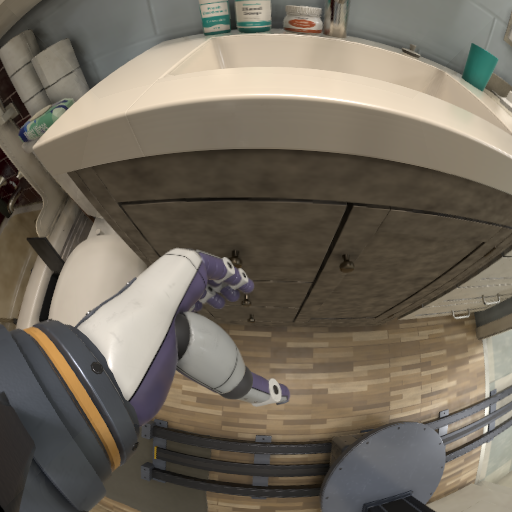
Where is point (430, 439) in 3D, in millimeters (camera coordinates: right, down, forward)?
(562, 590, 427)

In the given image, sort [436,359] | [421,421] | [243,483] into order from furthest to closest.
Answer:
1. [436,359]
2. [421,421]
3. [243,483]

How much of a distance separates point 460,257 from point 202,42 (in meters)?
0.614

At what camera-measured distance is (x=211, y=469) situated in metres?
0.610

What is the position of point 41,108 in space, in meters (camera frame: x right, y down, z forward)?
(-0.592, -0.407, 0.349)

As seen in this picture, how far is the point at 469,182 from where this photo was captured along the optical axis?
0.580ft

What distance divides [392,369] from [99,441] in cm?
105.4

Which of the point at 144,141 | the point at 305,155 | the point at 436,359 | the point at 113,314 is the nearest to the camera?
the point at 113,314

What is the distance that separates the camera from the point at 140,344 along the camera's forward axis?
68 millimetres

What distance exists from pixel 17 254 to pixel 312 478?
1986mm

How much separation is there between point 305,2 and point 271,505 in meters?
1.535

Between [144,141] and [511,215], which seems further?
[511,215]

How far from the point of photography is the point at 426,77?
28.6cm

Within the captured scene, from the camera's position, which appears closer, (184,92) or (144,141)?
(184,92)

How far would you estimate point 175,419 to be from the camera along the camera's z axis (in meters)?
0.731

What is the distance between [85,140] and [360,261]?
41.9 cm

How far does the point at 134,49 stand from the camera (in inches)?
13.82

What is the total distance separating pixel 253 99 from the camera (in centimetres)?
13.4

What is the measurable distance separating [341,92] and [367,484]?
34.72 inches

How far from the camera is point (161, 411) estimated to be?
0.745m

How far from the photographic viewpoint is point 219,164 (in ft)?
0.679

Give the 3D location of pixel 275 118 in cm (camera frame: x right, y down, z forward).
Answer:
(1.4, -9.9, 14.7)

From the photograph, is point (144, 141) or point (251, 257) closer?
point (144, 141)
